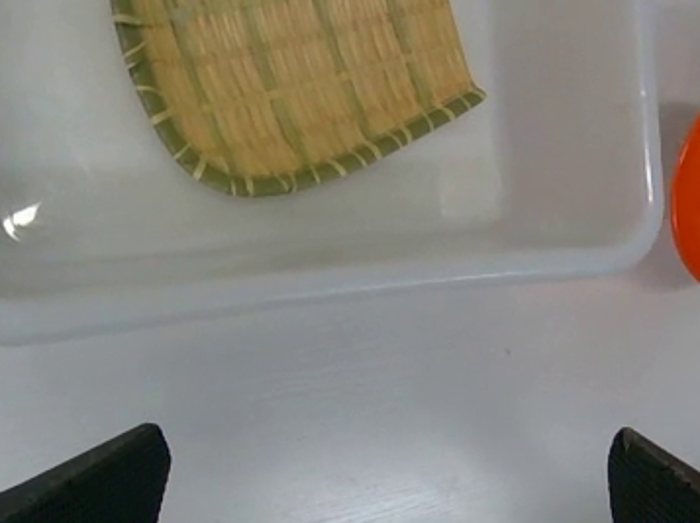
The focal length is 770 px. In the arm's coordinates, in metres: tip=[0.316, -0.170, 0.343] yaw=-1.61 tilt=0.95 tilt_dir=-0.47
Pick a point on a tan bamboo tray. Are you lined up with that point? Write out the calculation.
Tan bamboo tray: at (289, 36)
Going straight down, the gripper lands at: (114, 354)
Gap right in the picture ≈ 0.097 m
Gap up in the picture ≈ 0.188 m
Picture right, in the arm's axes = (cos(yaw), sin(yaw)) = (cos(-1.61), sin(-1.61)) = (-0.039, -0.999)
Picture up, in the arm's axes = (-sin(yaw), cos(yaw)) = (0.999, -0.039)
Move = gap right × picture right + gap up × picture up = 0.097 × (-0.039, -0.999) + 0.188 × (0.999, -0.039) = (0.184, -0.104) m
Goal = tip + move = (0.316, -0.170) + (0.184, -0.104) = (0.500, -0.274) m
Distance to move = √(0.184² + (-0.104)²) = 0.211 m
Lined up (within 0.02 m)? 0.211 ≥ 0.02, so no
